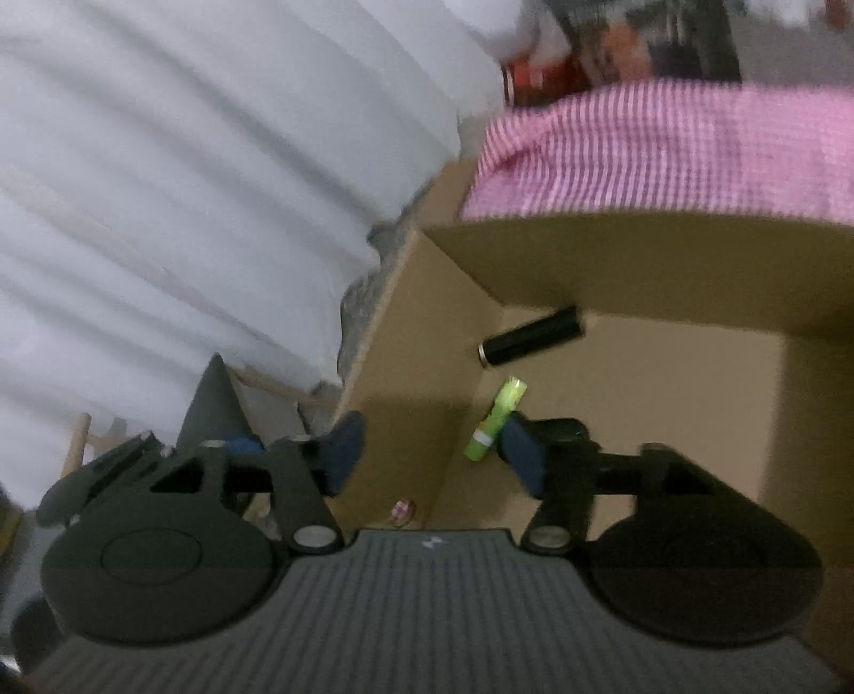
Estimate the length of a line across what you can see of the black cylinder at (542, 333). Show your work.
Actual span: about 8.2 cm
Opposite edges: (479, 357), (579, 319)
Span in pixels = sqrt((579 - 479)^2 + (357 - 319)^2) = 107 px
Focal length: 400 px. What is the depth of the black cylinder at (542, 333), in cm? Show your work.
Depth = focal length * actual span / span in pixels = 400 * 8.2 / 107 = 30.7 cm
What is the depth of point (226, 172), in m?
0.903
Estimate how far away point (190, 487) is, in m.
0.072
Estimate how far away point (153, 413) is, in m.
0.892
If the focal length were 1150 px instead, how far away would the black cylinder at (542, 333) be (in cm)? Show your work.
Depth = focal length * actual span / span in pixels = 1150 * 8.2 / 107 = 88.1 cm
